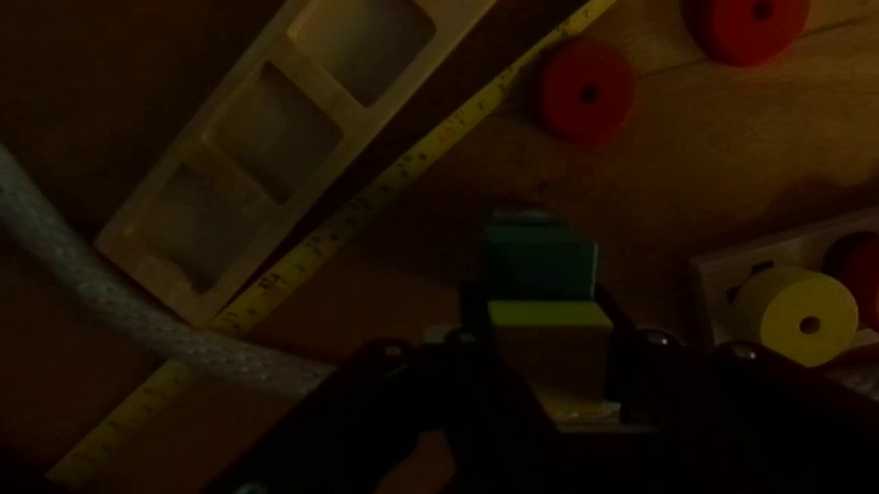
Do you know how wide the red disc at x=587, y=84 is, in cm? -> Probably around 3.6 cm.
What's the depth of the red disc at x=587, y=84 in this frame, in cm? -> Its depth is about 19.0 cm.
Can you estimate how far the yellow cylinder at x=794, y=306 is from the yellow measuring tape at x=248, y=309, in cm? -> Looks like 21.5 cm.
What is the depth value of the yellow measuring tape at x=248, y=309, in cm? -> Roughly 21.7 cm from the viewpoint.
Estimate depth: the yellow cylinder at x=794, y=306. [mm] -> 184 mm, roughly.
